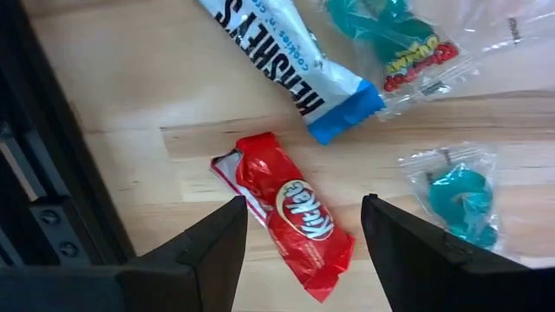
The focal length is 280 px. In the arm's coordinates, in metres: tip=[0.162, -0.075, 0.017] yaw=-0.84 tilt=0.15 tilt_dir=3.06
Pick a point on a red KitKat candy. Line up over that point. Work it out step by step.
Red KitKat candy: at (290, 216)
Going straight down, the gripper lands at: (306, 185)
Offset right in the picture ≈ -0.006 m
Offset up in the picture ≈ -0.013 m
Picture right, in the arm's axes = (cos(yaw), sin(yaw)) = (cos(-0.84), sin(-0.84)) = (0.667, -0.745)
Picture up, in the arm's axes = (-sin(yaw), cos(yaw)) = (0.745, 0.667)
Move = offset right × picture right + offset up × picture up = -0.006 × (0.667, -0.745) + (-0.013) × (0.745, 0.667) = (-0.014, -0.004) m
Target = tip + move = (0.162, -0.075) + (-0.014, -0.004) = (0.148, -0.079) m
Length of the move = √((-0.014)² + (-0.004)²) = 0.015 m
Lined up to begin with (within 0.02 m)? 0.015 < 0.02, so yes
